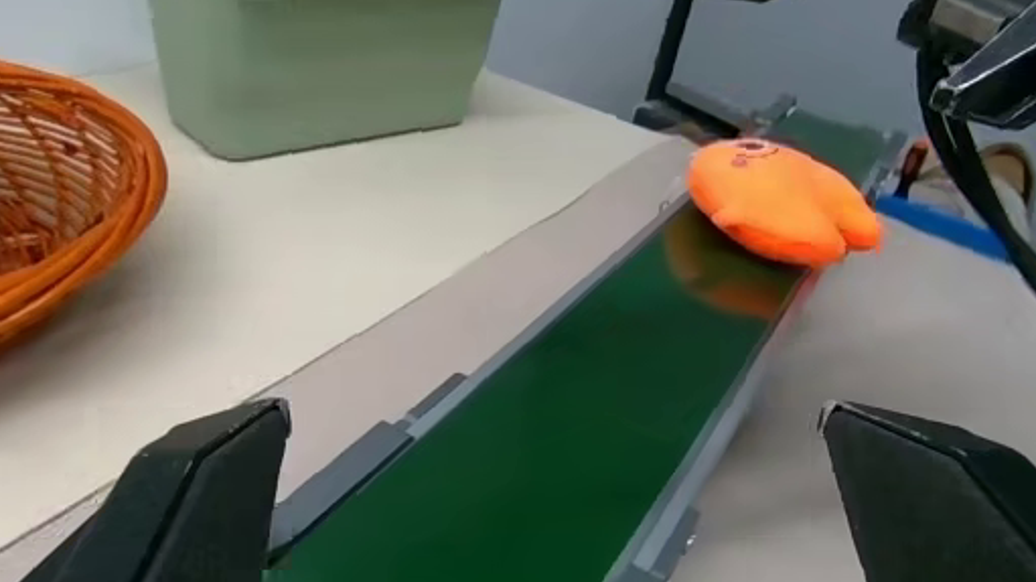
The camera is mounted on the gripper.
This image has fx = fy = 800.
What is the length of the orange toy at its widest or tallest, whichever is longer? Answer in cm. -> 10.5 cm
